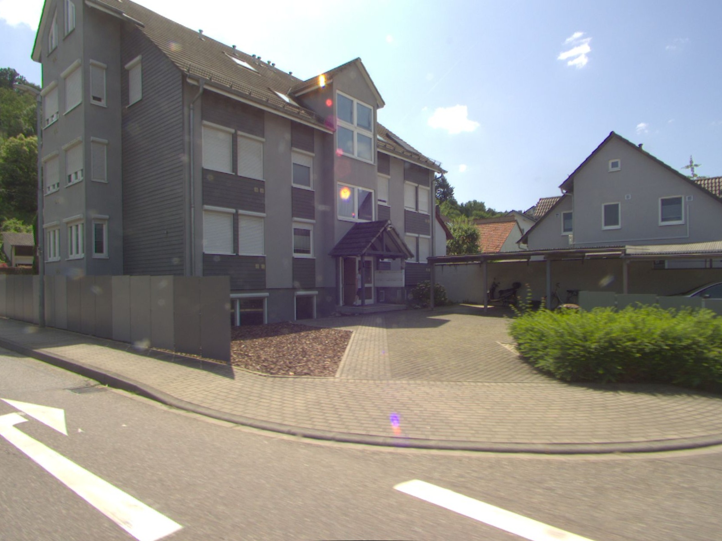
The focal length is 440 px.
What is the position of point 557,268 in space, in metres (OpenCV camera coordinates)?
(9.31, -0.06, 20.84)

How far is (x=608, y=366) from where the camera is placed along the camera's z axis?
656 centimetres

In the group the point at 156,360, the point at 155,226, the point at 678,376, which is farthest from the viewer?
the point at 155,226

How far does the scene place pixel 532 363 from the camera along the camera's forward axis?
7.52 m

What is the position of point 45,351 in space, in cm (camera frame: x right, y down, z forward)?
(-626, 155, 882)

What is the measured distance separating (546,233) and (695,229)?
7.76m

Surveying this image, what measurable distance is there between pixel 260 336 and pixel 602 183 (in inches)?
861

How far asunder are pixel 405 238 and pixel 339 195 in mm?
5858

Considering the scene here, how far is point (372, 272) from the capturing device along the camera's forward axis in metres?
19.9

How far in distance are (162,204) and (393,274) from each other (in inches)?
376

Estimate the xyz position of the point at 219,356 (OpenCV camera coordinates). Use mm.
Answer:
(-2451, 1429, 7652)

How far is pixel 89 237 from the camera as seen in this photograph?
1568 cm

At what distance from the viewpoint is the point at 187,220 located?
45.5 ft

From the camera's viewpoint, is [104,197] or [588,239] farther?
[588,239]

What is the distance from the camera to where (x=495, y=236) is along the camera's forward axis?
149ft

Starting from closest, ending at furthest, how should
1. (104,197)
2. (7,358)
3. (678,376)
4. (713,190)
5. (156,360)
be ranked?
1. (678,376)
2. (156,360)
3. (7,358)
4. (104,197)
5. (713,190)

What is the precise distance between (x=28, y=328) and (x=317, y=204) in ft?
33.8

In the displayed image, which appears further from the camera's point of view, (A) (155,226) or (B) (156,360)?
(A) (155,226)

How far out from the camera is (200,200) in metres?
14.2

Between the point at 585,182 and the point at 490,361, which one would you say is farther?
the point at 585,182

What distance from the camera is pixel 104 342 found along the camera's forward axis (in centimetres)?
981

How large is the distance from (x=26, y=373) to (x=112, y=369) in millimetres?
1494

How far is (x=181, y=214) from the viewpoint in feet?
45.6
